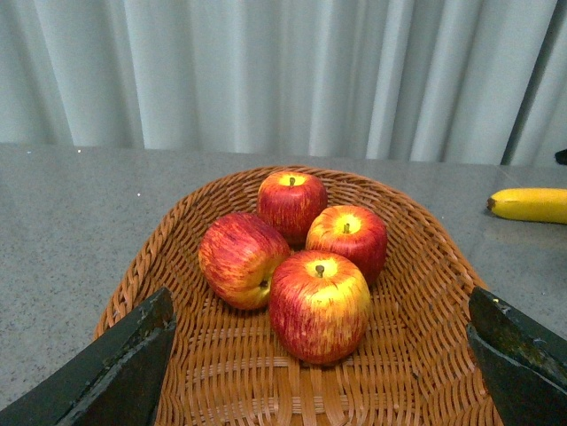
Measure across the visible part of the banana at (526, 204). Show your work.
True size: about 4.1 cm
Edges: (526, 220), (528, 189)
Apparent size = sqrt((528 - 526)^2 + (220 - 189)^2) = 31 px
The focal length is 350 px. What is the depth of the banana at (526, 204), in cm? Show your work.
Depth = focal length * true size / apparent size = 350 * 4.1 / 31 = 46.3 cm
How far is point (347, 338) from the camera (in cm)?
23.0
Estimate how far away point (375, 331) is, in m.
0.275
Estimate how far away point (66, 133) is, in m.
0.675
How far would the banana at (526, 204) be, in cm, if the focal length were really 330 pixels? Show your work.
Depth = focal length * true size / apparent size = 330 * 4.1 / 31 = 43.6 cm
